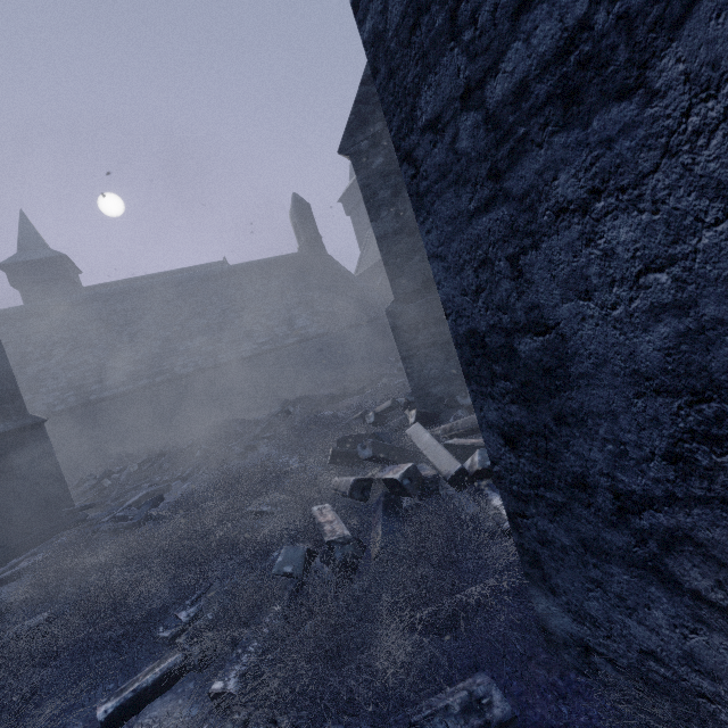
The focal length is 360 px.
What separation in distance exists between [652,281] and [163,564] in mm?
4303

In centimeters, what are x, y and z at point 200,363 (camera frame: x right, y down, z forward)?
(-758, -3, 1691)

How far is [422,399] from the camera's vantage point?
5.77m

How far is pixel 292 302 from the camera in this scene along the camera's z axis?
2109cm

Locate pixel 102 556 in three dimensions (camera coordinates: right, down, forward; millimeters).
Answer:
(-3379, 2495, 4711)

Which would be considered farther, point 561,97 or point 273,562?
point 273,562

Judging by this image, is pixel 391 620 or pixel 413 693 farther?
pixel 391 620

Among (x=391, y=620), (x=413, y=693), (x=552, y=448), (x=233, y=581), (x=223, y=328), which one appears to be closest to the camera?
(x=552, y=448)

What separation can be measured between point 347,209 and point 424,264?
106ft

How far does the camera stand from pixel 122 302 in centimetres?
2034

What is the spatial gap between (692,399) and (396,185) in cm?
506

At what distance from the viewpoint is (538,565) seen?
186cm

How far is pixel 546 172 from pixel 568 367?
693 mm

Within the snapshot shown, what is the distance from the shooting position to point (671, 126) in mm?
914

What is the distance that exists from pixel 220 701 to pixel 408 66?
3485 mm

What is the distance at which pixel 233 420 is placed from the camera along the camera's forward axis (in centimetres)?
1224

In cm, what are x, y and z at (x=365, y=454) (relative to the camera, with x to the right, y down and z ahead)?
(2, 102, 411)

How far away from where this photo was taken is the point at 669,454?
115cm

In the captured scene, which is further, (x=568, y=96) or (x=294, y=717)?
(x=294, y=717)

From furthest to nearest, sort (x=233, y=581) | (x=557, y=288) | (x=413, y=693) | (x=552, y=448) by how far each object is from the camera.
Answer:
(x=233, y=581), (x=413, y=693), (x=552, y=448), (x=557, y=288)

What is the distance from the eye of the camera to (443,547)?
2.50 meters

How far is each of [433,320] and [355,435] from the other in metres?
2.10

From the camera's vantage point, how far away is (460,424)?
186 inches
